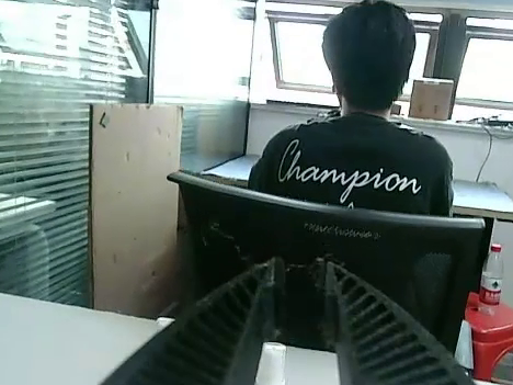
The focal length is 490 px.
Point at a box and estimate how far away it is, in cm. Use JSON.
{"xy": [432, 94], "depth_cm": 218.1}
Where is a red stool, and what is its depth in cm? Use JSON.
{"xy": [500, 332], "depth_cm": 149.4}
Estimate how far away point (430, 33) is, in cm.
228.8
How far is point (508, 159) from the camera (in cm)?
225.5
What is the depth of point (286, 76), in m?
2.43
